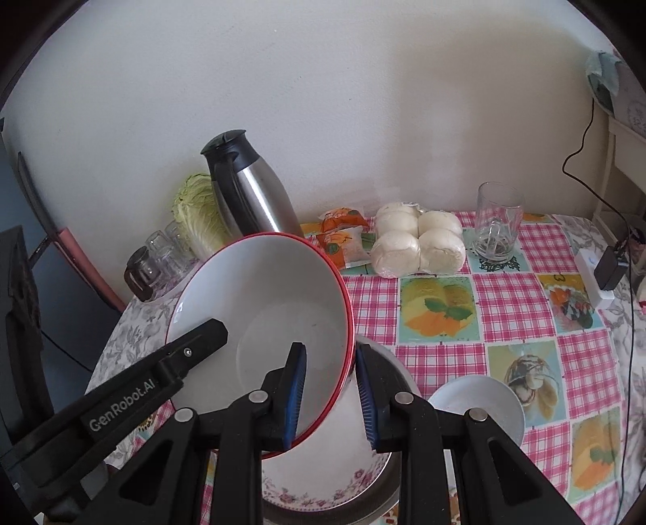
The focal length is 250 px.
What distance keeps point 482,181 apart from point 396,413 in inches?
21.77

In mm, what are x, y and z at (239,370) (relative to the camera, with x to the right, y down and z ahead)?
(-60, 58, 155)

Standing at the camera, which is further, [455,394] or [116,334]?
[116,334]

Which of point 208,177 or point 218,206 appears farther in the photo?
point 208,177

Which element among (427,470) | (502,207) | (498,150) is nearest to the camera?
(427,470)

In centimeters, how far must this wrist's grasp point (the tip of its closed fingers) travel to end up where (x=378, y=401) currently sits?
5.3

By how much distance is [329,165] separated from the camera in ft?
1.610

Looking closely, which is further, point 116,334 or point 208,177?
point 116,334

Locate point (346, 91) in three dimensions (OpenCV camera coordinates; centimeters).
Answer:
(3.5, -36.1, 35.9)

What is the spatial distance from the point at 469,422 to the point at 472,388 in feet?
0.628

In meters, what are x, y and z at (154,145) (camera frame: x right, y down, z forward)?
(-0.473, -0.380, 0.475)

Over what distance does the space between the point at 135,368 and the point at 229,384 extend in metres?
0.085

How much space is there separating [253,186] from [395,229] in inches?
9.06

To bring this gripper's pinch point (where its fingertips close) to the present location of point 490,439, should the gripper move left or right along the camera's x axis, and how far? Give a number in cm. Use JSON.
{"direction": "right", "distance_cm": 4.9}

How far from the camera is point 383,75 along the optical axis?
0.321 meters

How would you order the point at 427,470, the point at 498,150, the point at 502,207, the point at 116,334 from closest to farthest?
the point at 427,470, the point at 502,207, the point at 498,150, the point at 116,334

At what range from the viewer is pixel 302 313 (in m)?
0.158

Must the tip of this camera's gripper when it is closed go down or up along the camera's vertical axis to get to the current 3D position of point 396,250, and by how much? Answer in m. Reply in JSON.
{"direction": "up", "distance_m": 0.086}

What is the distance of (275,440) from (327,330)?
0.087m

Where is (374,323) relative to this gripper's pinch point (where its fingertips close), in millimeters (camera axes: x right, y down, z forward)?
(66, 18, 219)

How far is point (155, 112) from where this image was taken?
39.9cm

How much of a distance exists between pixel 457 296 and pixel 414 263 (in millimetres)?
83

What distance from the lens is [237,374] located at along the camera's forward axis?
6.01 inches

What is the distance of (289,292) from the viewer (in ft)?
0.524

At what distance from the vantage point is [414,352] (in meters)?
0.302

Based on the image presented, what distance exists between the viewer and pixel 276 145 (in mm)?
467

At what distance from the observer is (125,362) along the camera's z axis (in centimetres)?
42.5
